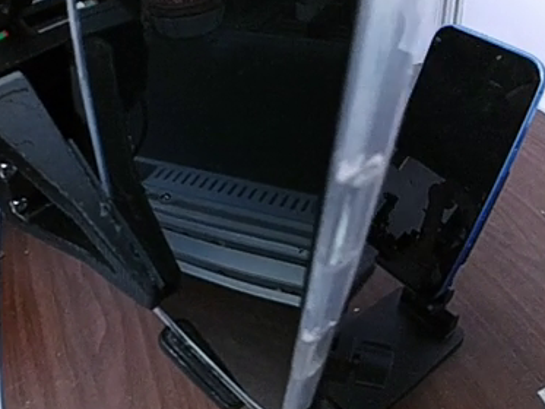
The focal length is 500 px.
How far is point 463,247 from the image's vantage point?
0.248 metres

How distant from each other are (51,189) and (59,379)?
0.908 feet

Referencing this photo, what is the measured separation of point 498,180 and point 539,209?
28.3 cm

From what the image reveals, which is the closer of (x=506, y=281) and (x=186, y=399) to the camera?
(x=186, y=399)

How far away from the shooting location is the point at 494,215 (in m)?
0.460

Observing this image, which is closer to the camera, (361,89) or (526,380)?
(361,89)

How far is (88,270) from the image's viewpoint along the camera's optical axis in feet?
1.408

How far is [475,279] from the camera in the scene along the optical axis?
398mm

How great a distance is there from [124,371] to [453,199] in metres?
0.261

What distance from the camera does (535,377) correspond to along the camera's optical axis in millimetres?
318

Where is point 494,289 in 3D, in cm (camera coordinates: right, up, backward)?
(18.8, -7.4, -38.9)

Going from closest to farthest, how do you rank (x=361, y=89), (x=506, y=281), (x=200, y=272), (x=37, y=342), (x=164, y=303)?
(x=361, y=89)
(x=200, y=272)
(x=164, y=303)
(x=37, y=342)
(x=506, y=281)

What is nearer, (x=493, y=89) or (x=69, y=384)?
(x=493, y=89)

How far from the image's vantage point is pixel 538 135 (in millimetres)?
575

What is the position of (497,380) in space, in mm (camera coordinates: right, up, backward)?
(163, -131, -322)

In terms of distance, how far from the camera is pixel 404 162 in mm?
276

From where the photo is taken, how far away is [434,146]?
0.259 m

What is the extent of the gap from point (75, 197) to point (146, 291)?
0.033 metres

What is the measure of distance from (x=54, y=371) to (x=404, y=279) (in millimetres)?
268

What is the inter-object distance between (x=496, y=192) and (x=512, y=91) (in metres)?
0.052

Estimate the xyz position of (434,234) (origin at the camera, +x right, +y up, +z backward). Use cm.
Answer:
(8.9, -1.7, -26.2)

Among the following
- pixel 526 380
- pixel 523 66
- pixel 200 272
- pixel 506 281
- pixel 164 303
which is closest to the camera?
pixel 200 272

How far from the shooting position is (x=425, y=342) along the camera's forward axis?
348 millimetres
